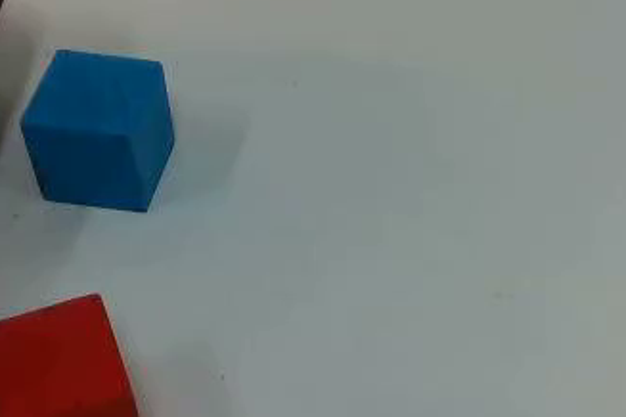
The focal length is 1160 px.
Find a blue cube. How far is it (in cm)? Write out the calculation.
Pixel: (96, 121)
Edges: (21, 121), (173, 139)
Apparent size = √((173 − 21)² + (139 − 121)²) = 153 px
True size ≈ 7.0 cm
Depth = focal length × true size / apparent size = 1160 × 7.0 / 153 = 53.1 cm
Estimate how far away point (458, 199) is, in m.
0.527
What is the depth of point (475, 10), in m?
0.616
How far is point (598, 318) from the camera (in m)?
0.481
